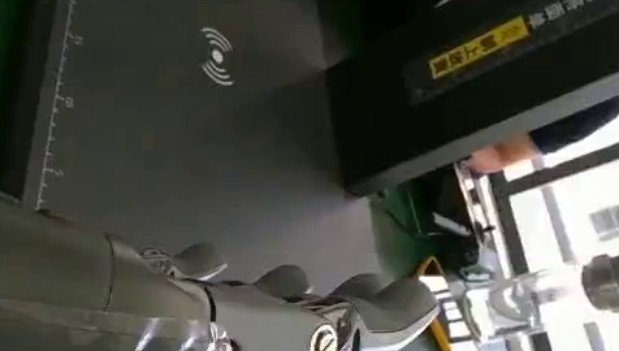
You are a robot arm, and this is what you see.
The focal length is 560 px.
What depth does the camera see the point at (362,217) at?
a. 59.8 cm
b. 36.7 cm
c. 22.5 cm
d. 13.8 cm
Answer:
a
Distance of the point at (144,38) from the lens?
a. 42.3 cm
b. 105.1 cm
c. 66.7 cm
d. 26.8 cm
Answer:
a
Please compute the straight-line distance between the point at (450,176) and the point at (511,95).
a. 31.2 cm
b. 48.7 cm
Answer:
a
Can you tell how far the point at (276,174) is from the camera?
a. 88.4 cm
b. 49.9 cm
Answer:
b
